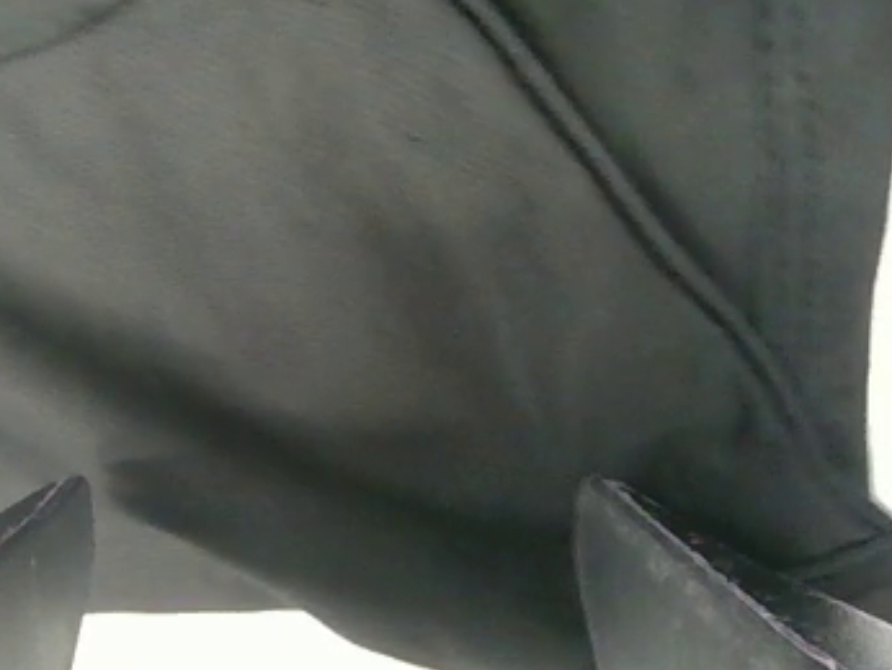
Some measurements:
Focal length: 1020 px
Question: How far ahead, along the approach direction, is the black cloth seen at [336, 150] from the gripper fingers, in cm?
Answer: About 3.2cm.

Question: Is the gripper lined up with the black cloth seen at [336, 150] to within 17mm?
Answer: nope

